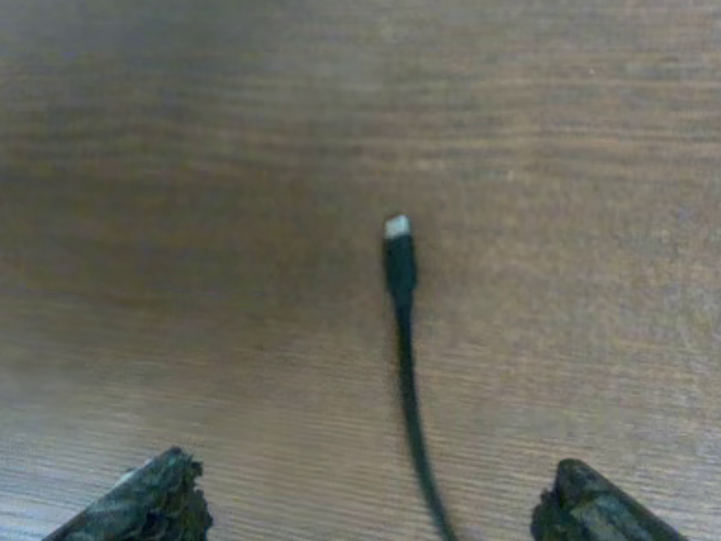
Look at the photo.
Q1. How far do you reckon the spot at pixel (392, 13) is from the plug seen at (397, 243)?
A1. 0.095 metres

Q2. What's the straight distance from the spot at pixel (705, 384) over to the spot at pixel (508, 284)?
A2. 0.066 metres

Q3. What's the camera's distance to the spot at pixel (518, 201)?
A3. 0.206 metres

